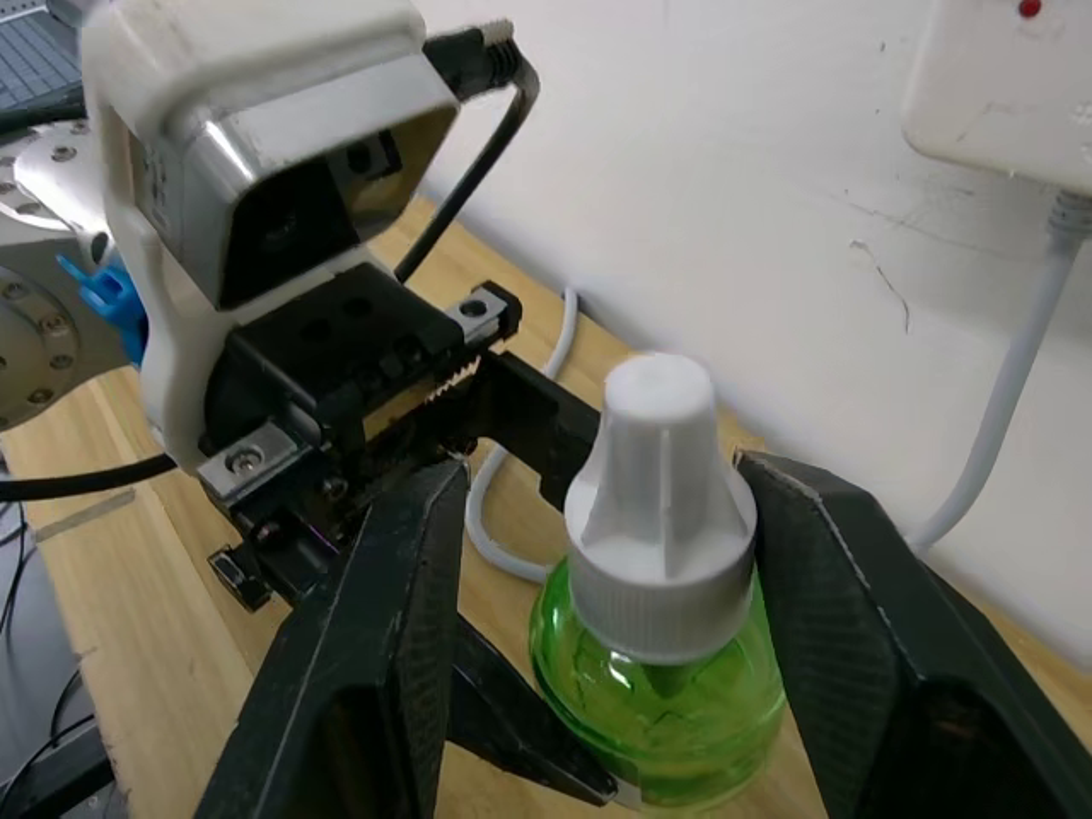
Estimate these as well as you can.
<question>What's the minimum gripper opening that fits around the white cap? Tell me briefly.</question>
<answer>The real width of the white cap is roughly 0.026 m.</answer>
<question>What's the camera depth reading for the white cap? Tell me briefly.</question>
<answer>Looking through the camera, the white cap is about 0.085 m away.</answer>
